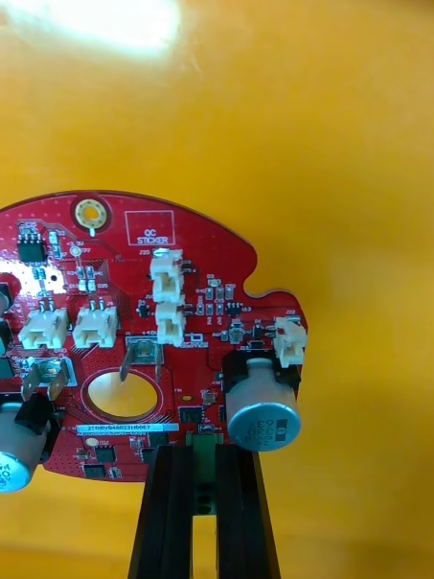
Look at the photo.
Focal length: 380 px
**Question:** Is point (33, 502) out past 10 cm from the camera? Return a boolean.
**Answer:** true

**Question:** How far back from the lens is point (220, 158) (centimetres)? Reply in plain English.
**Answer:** I'd say 11.6 cm.

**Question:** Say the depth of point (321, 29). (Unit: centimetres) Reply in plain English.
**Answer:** Estimated at 10.2 cm.

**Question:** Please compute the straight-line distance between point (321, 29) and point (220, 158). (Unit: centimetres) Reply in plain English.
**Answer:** The distance is about 4.4 cm.

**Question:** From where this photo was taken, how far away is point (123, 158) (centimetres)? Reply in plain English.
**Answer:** Estimated at 11.5 cm.

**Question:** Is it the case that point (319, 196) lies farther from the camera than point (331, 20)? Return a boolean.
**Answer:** true

